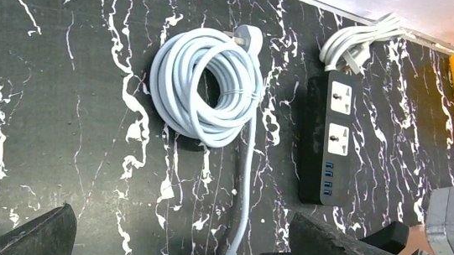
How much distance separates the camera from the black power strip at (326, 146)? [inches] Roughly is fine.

16 inches or so.

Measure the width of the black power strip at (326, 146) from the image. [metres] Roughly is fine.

Roughly 0.06 metres.

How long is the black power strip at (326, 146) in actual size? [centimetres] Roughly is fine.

Around 16 centimetres, longest side.

